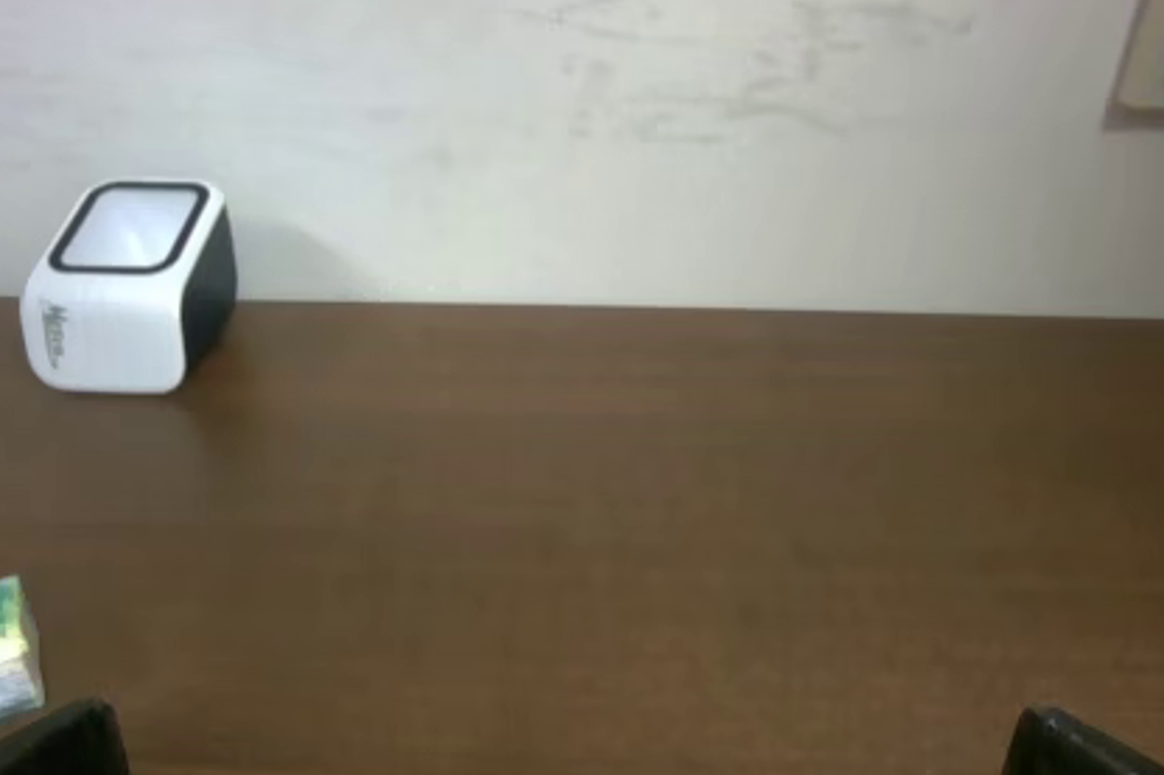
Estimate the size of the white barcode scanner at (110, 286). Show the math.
Physical size ≈ 11.9 cm
Opposite edges: (26, 286), (236, 286)
Size in the image = 236 − 26 = 210 px
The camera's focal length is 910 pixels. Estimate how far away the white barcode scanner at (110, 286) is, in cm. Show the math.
Depth = focal length × physical size / size in the image = 910 × 11.9 / 210 = 51.6 cm
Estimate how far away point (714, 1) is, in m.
0.534
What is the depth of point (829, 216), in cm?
60.0
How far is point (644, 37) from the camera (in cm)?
54.6
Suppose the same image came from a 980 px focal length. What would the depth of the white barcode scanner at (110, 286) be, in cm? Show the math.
Depth = focal length × physical size / size in the image = 980 × 11.9 / 210 = 55.5 cm
